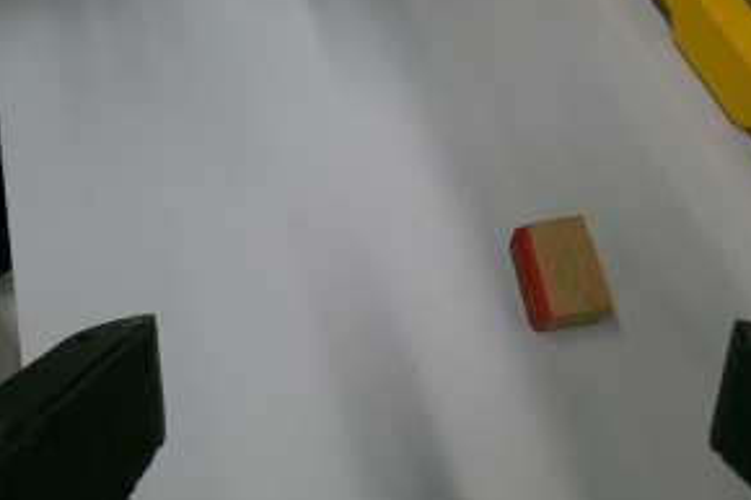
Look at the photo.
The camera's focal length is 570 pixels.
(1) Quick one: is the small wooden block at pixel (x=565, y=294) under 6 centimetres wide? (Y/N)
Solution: Y.
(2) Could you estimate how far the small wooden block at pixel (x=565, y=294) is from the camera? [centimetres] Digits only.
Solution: 18.7
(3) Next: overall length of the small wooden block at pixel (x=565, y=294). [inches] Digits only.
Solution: 1.5
